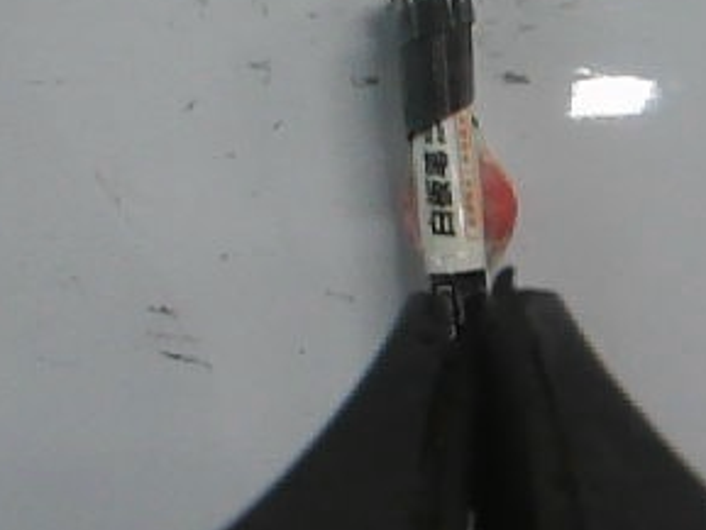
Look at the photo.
How far away does the point at [313, 111] sit from the point where this was shot, in cm? Return JSON. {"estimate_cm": 32.5}
Is the point at [692, 328] less than 20 centimeters away from where the picture was taken? Return JSON. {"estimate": false}
Please report the distance between the lens and the point at [257, 123]. Measure in cm. Return JSON. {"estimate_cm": 32.6}
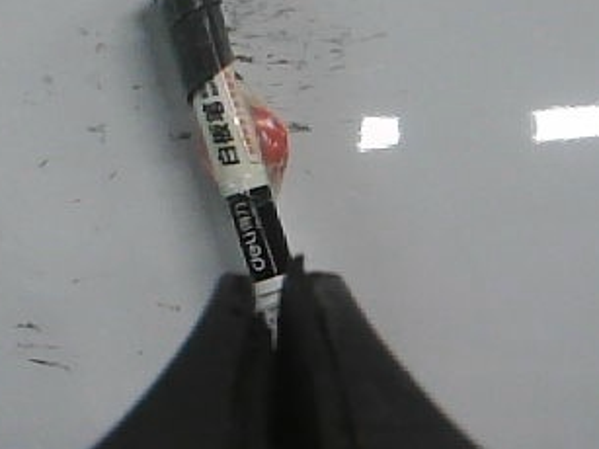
How far away does the black marker at [219, 118] sit from the point where this was shot, in cm? Return JSON. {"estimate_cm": 25.4}
Is the point at [582, 317] less than 20 centimeters away from where the picture was taken? Return JSON. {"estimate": false}
Please report the distance between the lens and the point at [453, 104]. Measure in cm. Return JSON. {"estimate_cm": 32.6}
